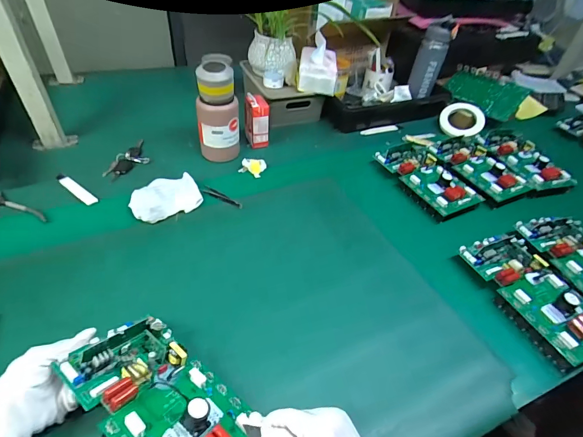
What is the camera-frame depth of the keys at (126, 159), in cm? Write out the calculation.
Edges: (102, 176), (142, 151)
Real size across the view ≈ 10.8 cm
Size in pixels = √((142 - 102)² + (176 - 151)²) = 47 px
Focal length ≈ 350 px
Depth = focal length × real size / size in pixels = 350 × 10.8 / 47 = 80.4 cm
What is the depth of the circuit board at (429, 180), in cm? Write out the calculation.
Edges: (390, 147), (464, 211)
Real size across the view ≈ 22.4 cm
Size in pixels = √((464 - 390)² + (211 - 147)²) = 98 px
Depth = focal length × real size / size in pixels = 350 × 22.4 / 98 = 80.0 cm
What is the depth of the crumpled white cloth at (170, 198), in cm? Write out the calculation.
Edges: (130, 209), (198, 187)
Real size across the view ≈ 14.1 cm
Size in pixels = √((198 - 130)² + (209 - 187)²) = 71 px
Depth = focal length × real size / size in pixels = 350 × 14.1 / 71 = 69.5 cm
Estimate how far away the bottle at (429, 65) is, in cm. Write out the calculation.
Edges: (442, 26), (414, 99)
Real size across the view ≈ 21.9 cm
Size in pixels = √((442 - 414)² + (99 - 26)²) = 78 px
Depth = focal length × real size / size in pixels = 350 × 21.9 / 78 = 98.3 cm
